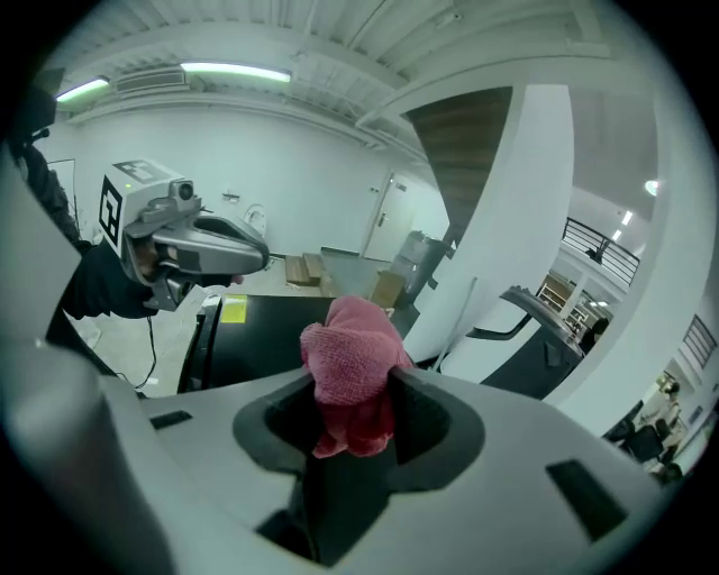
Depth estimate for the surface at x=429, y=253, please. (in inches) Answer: 86.2 in
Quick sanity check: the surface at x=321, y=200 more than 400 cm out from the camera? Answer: no
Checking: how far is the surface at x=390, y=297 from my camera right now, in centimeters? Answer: 228.8 cm
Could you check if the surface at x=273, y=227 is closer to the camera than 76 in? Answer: no
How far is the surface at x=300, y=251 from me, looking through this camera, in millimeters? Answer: 3408 mm
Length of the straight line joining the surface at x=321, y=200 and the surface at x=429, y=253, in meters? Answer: 2.207 m
